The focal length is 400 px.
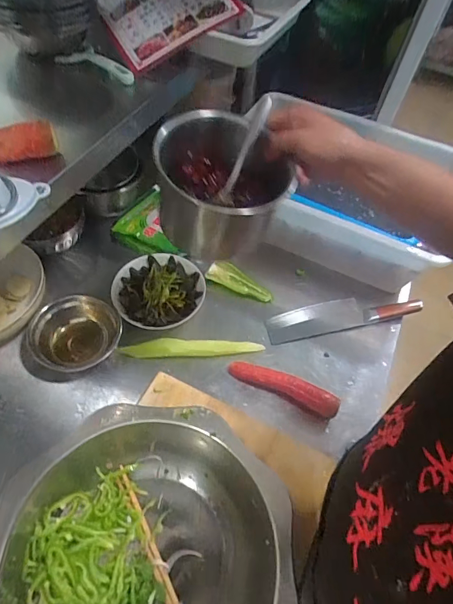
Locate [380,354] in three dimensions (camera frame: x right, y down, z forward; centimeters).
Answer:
(28.7, 9.7, 74.6)

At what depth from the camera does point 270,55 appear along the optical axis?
753 millimetres

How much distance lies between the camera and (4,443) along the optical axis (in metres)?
0.68

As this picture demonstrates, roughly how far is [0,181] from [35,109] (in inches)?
16.32

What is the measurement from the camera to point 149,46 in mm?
641

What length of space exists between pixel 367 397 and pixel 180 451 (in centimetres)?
34.6

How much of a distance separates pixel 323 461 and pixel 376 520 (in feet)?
1.18

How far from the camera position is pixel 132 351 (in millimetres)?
702

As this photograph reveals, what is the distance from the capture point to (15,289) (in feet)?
2.38

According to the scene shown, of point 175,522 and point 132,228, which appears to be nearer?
point 175,522

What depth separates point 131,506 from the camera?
21.23 inches

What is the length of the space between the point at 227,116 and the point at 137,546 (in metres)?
0.54

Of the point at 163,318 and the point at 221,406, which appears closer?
the point at 221,406

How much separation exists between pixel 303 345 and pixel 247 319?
11.7 centimetres

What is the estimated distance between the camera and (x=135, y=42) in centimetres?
63.5

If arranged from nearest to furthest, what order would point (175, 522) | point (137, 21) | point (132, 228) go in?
point (175, 522) < point (137, 21) < point (132, 228)

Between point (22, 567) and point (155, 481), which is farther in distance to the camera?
point (155, 481)

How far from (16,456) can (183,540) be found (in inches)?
13.56

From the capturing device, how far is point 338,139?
433mm

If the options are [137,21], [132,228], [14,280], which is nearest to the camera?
[137,21]

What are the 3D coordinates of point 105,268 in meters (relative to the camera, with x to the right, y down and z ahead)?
(-0.265, -0.072, 0.878)

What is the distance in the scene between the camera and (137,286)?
0.79 m

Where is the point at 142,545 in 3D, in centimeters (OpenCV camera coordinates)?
(-10.7, 31.0, 51.1)
